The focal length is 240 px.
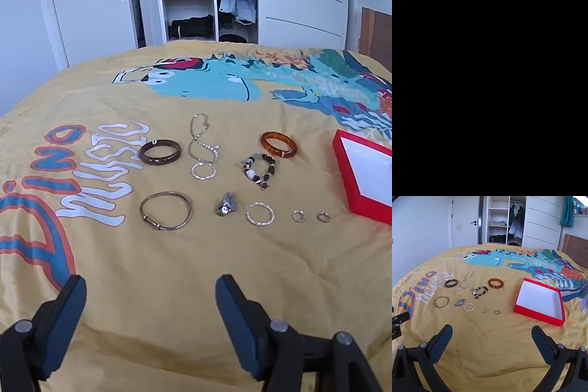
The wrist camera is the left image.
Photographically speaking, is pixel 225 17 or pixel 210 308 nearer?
pixel 210 308

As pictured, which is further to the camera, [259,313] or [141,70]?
[141,70]

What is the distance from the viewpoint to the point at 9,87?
4.378 feet

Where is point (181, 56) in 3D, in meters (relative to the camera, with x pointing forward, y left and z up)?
(0.956, 0.041, 0.629)

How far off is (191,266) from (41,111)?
2.220ft

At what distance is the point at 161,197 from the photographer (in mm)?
342

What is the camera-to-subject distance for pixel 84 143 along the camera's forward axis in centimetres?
44.7

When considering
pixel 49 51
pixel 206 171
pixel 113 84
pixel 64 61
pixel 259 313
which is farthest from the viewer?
pixel 64 61

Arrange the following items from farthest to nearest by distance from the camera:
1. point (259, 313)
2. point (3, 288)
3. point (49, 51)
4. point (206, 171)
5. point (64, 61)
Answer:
point (64, 61), point (49, 51), point (206, 171), point (3, 288), point (259, 313)

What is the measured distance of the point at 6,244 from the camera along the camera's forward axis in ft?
0.854

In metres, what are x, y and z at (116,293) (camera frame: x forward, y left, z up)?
(0.233, 0.082, -0.104)

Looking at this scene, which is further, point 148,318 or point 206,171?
point 206,171

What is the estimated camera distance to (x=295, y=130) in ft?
1.631

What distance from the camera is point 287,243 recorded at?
297 mm

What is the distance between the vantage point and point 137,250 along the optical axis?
10.77 inches

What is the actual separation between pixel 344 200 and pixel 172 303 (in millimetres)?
324

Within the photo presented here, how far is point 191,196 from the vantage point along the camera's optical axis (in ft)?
1.149

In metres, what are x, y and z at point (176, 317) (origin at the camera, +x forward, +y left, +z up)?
(0.219, 0.016, -0.121)

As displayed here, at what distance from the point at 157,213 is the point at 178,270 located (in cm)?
9.2

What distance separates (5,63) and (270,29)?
198.6cm

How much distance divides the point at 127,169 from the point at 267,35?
1.634 meters

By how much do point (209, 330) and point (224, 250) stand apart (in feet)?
0.323

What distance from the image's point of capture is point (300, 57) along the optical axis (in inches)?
40.85
